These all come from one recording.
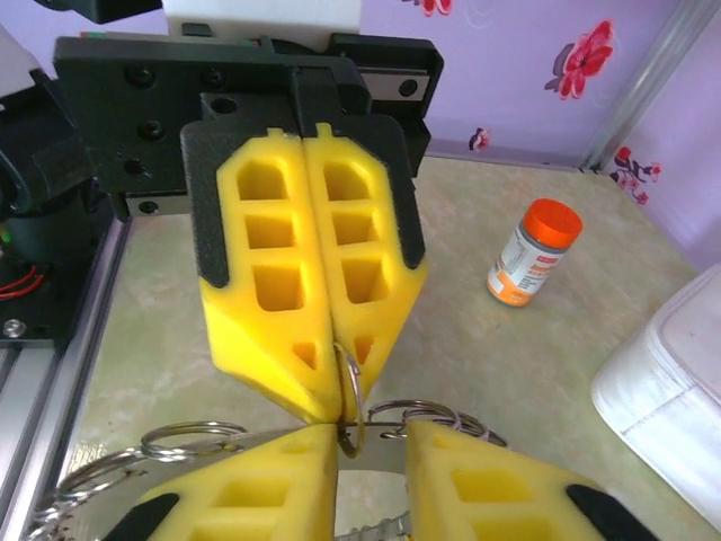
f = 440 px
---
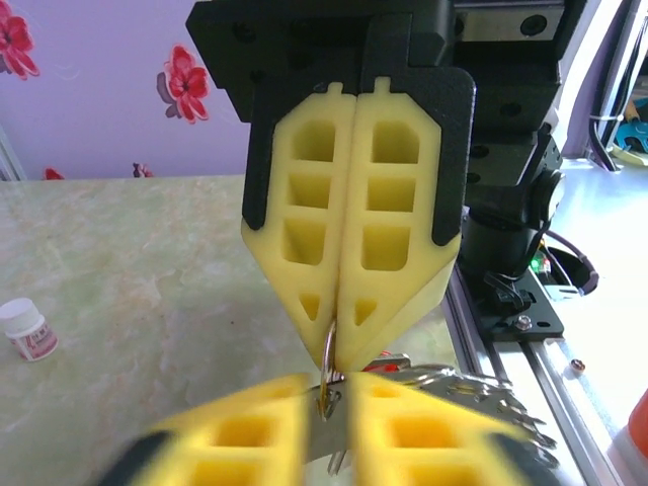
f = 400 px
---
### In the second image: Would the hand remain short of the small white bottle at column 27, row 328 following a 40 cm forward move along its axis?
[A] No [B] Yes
A

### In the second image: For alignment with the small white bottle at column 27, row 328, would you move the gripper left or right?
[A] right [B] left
B

